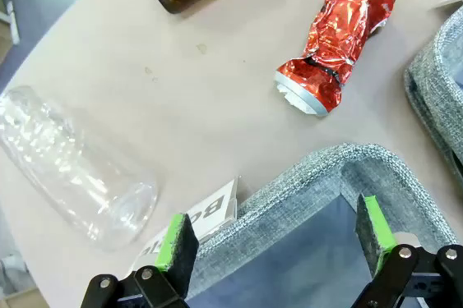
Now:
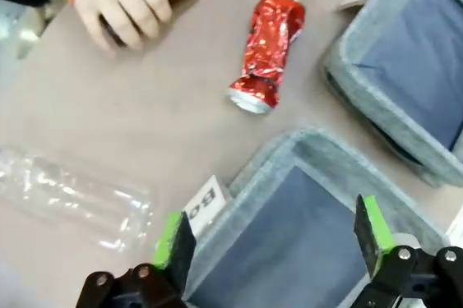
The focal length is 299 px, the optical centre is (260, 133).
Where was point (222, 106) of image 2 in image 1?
[267, 98]
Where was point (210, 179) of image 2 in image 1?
[226, 185]
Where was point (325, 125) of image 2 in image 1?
[394, 151]
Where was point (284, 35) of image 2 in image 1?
[362, 18]
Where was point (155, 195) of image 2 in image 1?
[160, 187]
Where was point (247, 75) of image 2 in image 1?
[303, 58]
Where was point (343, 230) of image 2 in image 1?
hidden
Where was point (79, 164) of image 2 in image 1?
[92, 128]
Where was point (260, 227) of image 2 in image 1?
[275, 260]
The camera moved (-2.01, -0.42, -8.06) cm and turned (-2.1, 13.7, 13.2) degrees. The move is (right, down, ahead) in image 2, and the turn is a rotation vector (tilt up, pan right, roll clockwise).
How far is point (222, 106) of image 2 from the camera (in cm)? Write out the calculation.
Same point in image 1: (267, 98)
Lens distortion: small
Without the rotation = (267, 98) rotated by (2.1, -13.7, -13.2) degrees = (185, 94)
Shift in x = 185 - 222 = -37 px
Pixels from centre = 185 - 260 = -75 px
Depth = (focal length * move right - pixels from centre * move ahead) / shift = (299 * (-2.01) - (-75) * (-8.06)) / (-37) = (-600.99 - 604.5) / (-37) = -1205.49 / (-37) = 32.6 cm
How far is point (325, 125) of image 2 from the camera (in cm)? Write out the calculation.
Same point in image 1: (394, 151)
Lens distortion: too large to triangulate
Estimated depth ~ 33.6 cm
